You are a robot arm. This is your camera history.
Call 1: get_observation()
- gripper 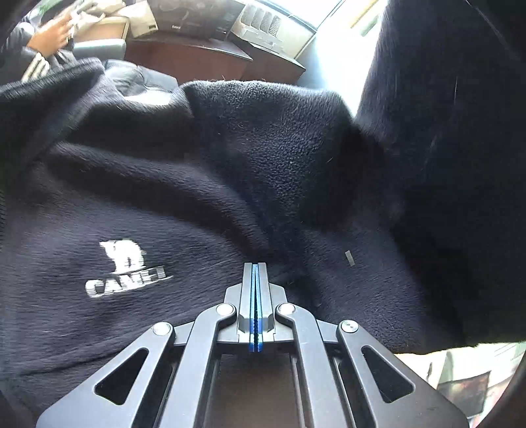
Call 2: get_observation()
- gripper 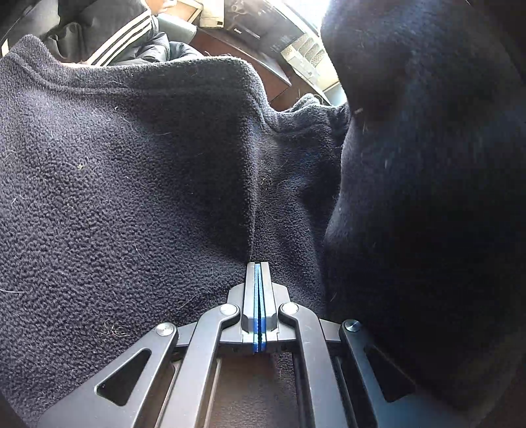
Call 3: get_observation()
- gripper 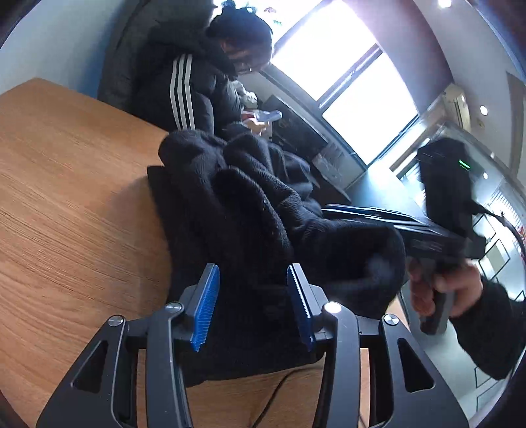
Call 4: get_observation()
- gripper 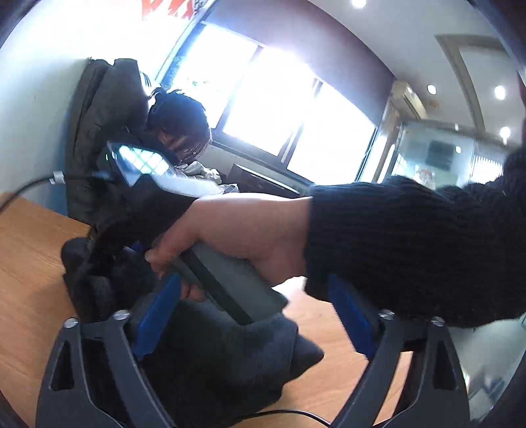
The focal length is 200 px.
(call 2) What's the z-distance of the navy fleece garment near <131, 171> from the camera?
10.1 cm.
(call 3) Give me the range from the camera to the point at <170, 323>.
6.4 cm.
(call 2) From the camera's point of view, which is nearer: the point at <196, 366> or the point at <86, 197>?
The point at <196, 366>.
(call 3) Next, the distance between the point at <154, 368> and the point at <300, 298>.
6.8 cm.
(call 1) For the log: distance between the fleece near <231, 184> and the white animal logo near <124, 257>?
7.4 cm.
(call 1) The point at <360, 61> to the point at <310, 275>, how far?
164.7 cm.
